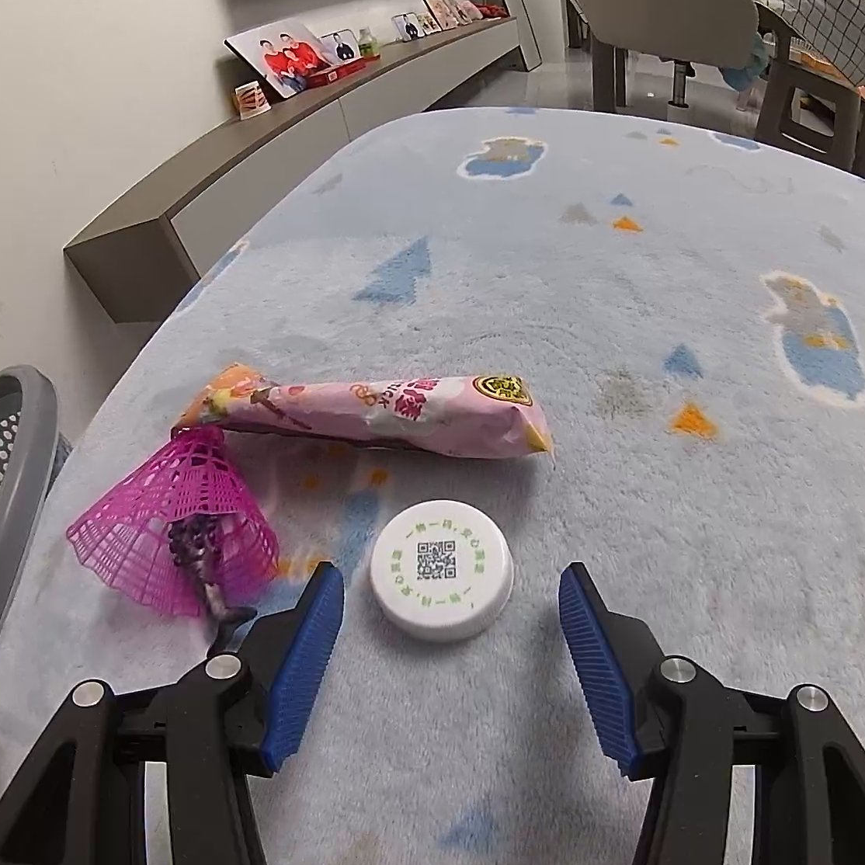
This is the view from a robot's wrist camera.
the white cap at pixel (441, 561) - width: 0.039 m
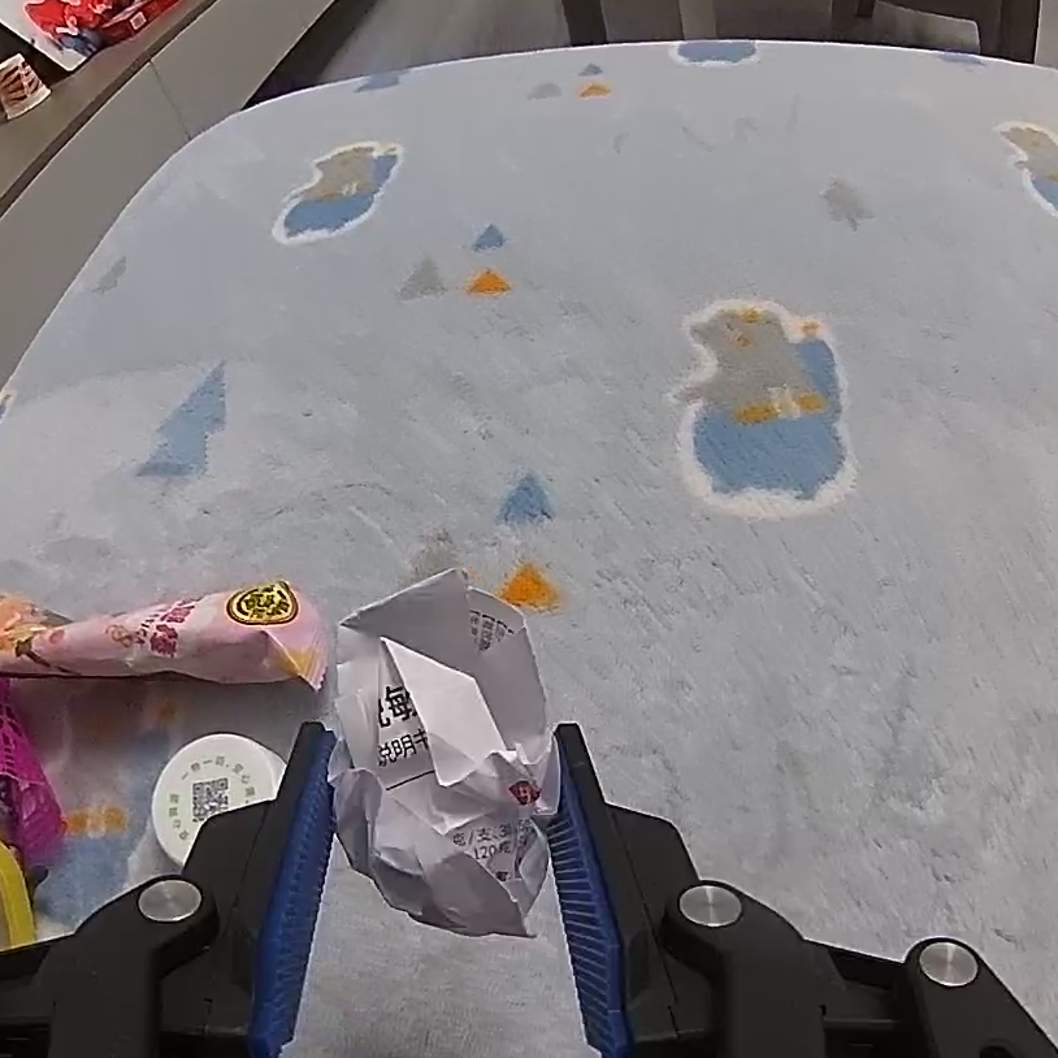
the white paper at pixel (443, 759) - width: 0.030 m
